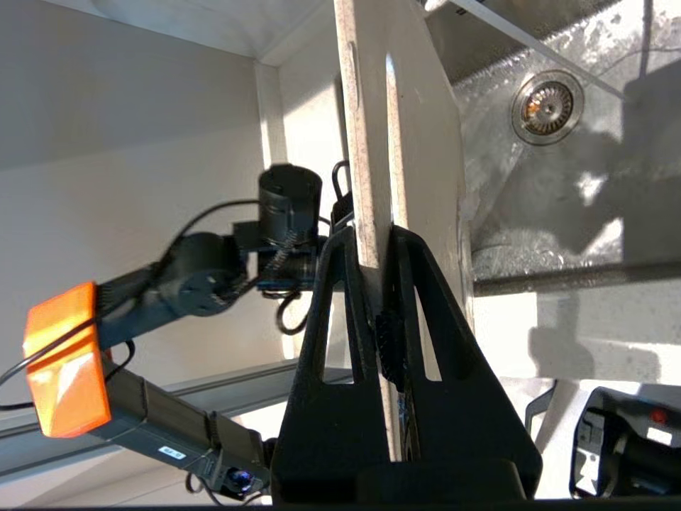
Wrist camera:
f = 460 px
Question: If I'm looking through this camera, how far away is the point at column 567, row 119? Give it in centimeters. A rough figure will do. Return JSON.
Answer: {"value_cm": 73}

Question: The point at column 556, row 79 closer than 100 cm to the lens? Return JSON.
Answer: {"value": true}

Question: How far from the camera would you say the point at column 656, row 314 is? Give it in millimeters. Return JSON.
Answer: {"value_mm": 448}

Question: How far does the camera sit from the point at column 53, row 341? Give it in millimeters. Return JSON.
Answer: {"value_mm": 372}

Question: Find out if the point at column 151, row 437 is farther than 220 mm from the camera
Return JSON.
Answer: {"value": true}

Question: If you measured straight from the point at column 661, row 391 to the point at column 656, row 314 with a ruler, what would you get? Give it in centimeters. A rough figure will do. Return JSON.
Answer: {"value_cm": 71}

